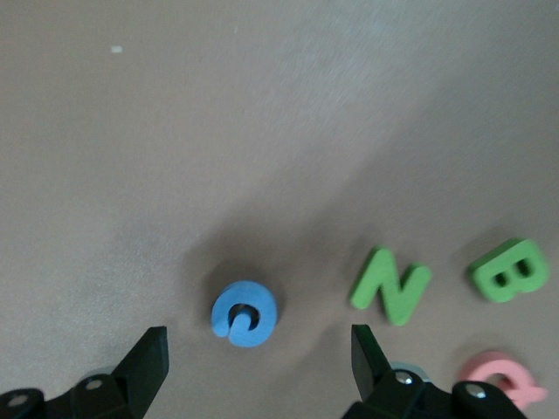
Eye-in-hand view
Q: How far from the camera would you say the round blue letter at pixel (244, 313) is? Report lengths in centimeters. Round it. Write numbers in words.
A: Seventeen centimetres
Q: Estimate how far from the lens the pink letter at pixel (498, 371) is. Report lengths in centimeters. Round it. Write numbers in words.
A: Seventeen centimetres
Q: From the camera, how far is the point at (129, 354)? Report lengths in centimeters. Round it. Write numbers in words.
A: Twelve centimetres
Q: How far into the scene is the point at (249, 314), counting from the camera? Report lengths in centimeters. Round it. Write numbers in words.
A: Seventeen centimetres
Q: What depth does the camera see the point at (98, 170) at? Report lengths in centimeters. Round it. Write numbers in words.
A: Sixteen centimetres
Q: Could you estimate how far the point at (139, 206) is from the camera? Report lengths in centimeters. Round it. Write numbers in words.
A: Seventeen centimetres
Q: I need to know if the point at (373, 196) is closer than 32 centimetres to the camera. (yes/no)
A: Yes
